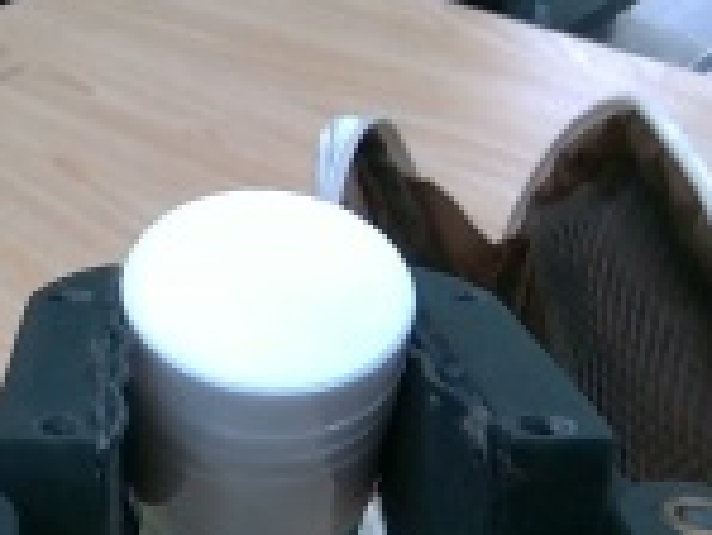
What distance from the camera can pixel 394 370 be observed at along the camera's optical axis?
0.295 feet

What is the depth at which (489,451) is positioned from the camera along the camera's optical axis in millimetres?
77

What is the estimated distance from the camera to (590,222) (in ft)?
0.932

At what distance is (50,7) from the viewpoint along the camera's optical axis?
1.924ft

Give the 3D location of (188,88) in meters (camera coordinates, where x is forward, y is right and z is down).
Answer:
(0.511, -0.084, -0.089)

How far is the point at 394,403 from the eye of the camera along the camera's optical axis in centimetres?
9.4

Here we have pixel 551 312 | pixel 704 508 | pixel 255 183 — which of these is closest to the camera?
pixel 704 508

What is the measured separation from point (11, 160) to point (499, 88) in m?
0.232

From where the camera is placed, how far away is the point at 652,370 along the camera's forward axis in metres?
0.249

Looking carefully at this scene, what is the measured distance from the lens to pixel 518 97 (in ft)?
1.668

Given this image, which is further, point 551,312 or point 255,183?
point 255,183

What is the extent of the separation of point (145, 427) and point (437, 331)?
0.027 meters

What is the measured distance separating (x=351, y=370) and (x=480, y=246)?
240 mm

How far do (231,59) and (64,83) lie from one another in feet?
0.285

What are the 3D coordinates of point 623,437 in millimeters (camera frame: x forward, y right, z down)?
(251, 60, 39)

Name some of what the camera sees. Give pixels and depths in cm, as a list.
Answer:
- glue stick (246, 503): 9.0 cm
- open white pouch (690, 317): 25.0 cm

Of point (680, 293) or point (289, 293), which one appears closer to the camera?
point (289, 293)

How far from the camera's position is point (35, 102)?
0.498 metres
